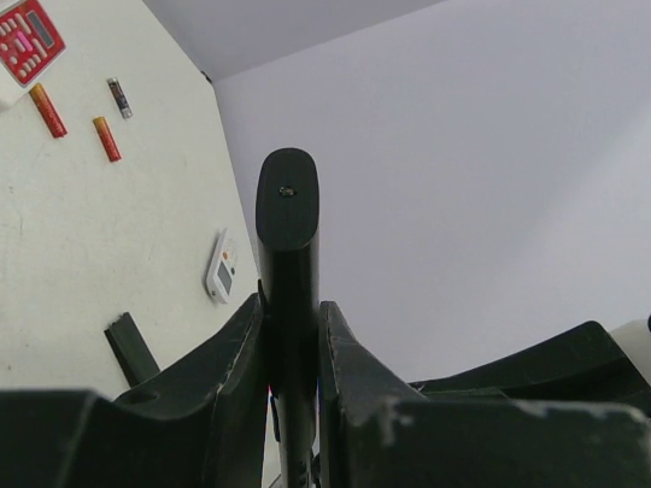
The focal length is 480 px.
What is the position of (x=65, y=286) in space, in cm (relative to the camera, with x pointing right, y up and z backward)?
(-19.1, -3.1, -34.0)

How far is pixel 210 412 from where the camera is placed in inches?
2.46

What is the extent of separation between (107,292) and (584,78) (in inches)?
33.77

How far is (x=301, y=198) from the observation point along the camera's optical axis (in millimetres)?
104

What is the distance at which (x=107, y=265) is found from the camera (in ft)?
1.318

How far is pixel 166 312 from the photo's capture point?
1.582 ft

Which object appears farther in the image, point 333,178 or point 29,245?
point 333,178

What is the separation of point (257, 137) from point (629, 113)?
670mm

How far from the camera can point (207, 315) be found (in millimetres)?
583

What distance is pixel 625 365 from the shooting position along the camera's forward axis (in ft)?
0.690

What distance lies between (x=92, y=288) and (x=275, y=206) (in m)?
0.325

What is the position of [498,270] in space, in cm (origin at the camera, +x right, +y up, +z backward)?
(29.7, -4.6, -82.5)

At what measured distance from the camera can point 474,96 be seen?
2.886 feet

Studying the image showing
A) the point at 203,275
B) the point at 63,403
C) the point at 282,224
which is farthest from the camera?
the point at 203,275

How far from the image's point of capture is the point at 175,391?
75mm

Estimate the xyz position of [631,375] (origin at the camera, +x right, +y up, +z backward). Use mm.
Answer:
(134, -58, -209)

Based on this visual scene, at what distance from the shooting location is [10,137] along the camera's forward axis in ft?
1.073

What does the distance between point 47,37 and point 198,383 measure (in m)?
0.411

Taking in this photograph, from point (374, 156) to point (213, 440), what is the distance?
86.3cm

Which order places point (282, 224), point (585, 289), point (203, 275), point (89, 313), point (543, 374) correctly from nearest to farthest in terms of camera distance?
point (282, 224) → point (543, 374) → point (89, 313) → point (203, 275) → point (585, 289)

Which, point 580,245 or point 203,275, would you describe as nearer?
point 203,275

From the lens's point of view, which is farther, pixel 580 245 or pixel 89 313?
pixel 580 245

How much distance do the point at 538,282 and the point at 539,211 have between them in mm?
123
